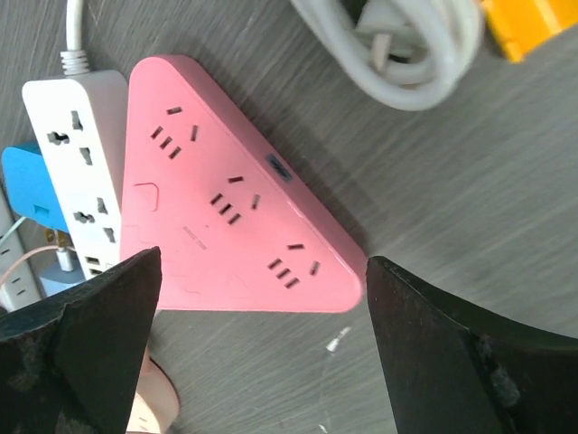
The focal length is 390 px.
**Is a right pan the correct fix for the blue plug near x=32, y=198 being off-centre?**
No

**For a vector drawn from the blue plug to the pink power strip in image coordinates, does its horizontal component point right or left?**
Right

